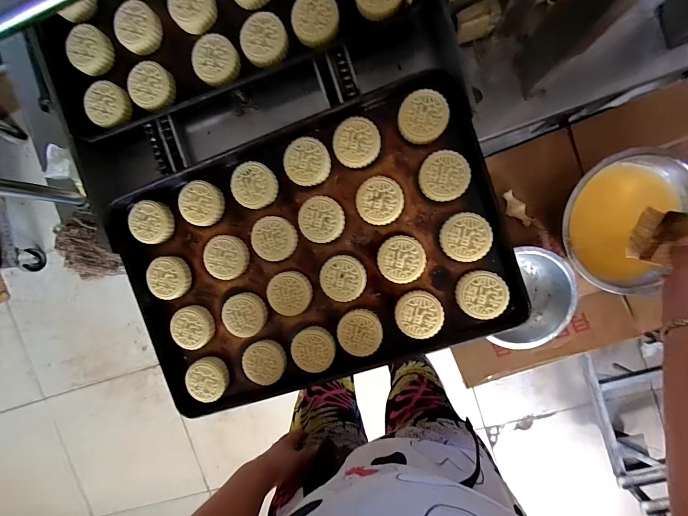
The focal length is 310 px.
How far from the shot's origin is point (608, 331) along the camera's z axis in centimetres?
59.5

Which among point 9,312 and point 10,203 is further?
point 9,312

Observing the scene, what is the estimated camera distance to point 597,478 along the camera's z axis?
3.795 feet

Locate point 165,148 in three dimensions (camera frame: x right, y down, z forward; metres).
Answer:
(-0.310, -0.190, 0.545)

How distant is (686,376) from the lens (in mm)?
326

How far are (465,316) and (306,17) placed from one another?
51.4cm

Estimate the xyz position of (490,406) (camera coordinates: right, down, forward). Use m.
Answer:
(0.563, 0.570, 1.205)

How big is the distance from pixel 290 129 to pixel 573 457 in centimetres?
154.1

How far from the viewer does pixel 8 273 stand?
1.324 metres

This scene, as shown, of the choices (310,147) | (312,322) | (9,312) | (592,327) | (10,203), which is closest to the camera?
(310,147)

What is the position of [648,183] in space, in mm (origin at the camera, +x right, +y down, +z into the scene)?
(528, -130, 544)

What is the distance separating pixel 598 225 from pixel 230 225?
0.715 meters

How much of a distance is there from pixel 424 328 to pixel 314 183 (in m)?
0.282

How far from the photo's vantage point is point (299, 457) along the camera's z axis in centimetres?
56.5

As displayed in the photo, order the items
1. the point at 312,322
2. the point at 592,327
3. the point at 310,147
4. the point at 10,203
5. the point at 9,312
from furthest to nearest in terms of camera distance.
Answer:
the point at 9,312, the point at 10,203, the point at 592,327, the point at 312,322, the point at 310,147

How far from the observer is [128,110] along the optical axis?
521 millimetres

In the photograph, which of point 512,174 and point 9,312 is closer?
point 512,174

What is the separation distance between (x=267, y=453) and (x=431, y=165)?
554 millimetres

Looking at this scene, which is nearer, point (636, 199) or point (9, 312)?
point (636, 199)

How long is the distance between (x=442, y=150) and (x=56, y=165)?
2.284ft

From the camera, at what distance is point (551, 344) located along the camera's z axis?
60.9 cm

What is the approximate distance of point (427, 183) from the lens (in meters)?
0.463

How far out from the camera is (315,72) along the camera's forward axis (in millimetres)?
500
